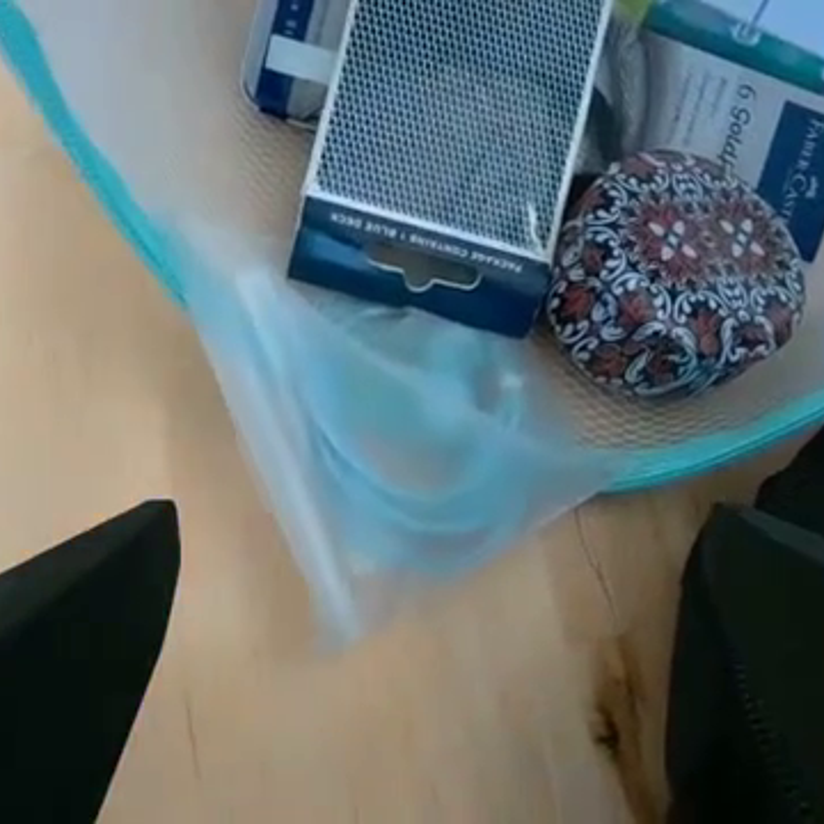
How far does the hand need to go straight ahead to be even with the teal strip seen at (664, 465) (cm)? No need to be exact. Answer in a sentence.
The fingertips would draw level with the teal strip seen at (664, 465) after a forward move of 8 cm.
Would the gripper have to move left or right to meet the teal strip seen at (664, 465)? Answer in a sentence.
The side of the gripper that the teal strip seen at (664, 465) is on is the right.
